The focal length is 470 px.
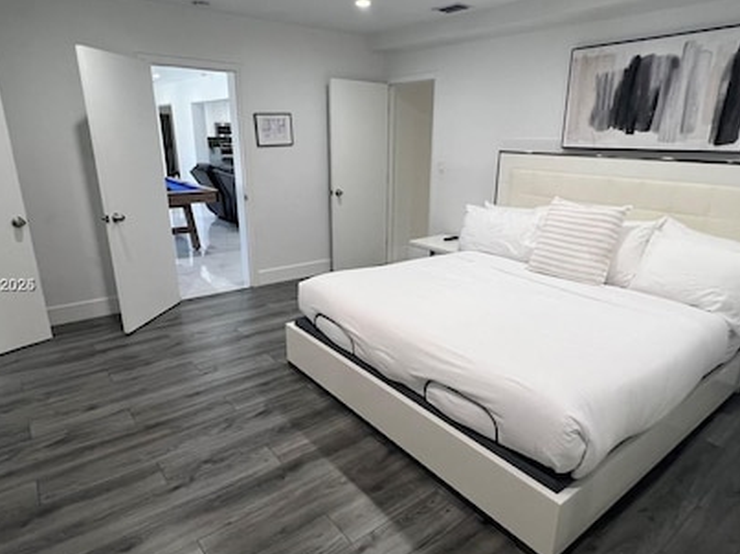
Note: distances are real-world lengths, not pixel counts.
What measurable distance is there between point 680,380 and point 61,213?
414cm

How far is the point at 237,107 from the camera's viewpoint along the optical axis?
430cm

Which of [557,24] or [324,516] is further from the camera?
[557,24]

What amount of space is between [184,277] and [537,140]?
373 centimetres

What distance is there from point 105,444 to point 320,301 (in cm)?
126

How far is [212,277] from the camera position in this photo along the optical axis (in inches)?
199

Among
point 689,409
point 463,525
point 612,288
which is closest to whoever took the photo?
point 463,525

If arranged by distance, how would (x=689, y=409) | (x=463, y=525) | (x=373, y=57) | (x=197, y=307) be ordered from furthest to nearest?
1. (x=373, y=57)
2. (x=197, y=307)
3. (x=689, y=409)
4. (x=463, y=525)

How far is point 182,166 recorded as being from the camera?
10219 mm

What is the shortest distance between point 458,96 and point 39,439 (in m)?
3.97

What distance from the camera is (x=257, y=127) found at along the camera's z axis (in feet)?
14.6

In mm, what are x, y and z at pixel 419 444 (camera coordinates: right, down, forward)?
(223, 737, 2036)

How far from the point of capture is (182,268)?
5.42m

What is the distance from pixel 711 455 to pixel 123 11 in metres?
4.74

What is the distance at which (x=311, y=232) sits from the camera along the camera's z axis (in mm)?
5106

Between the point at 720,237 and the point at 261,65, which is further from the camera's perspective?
the point at 261,65

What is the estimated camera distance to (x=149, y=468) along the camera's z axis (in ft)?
7.09

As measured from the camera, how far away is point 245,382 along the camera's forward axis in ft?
9.52

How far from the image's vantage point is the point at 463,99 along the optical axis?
4.27 meters

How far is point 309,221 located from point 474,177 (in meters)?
1.80

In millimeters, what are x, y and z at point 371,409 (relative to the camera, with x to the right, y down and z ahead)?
(17, 661, 2314)

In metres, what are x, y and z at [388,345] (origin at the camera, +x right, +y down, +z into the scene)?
(0.09, 0.32, 2.14)

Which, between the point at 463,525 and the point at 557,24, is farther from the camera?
the point at 557,24
